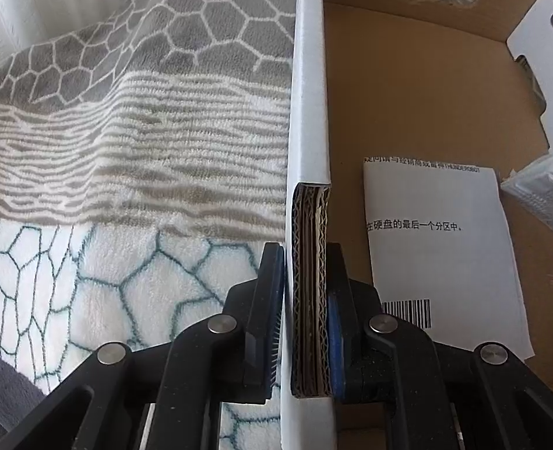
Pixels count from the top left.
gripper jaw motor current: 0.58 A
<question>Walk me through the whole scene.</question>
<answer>A black two-jaw gripper straddles the wall of an open cardboard box, with one jaw on each side of it. Inside the box is a white paper with printed text and a barcode, plus some clear plastic at the right edge. To the left of the box is a soft grey and white patterned fabric.</answer>
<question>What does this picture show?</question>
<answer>A black gripper is positioned over the edge of an open cardboard box that sits beside a patterned fabric.</answer>
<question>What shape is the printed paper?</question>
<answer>Roughly rectangular</answer>
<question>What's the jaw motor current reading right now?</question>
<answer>The jaw motor current reads 0.58 A.</answer>
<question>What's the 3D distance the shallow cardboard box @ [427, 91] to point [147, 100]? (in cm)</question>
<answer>The vector from the shallow cardboard box @ [427, 91] to point [147, 100] has a length of 16.2 centimeters.</answer>
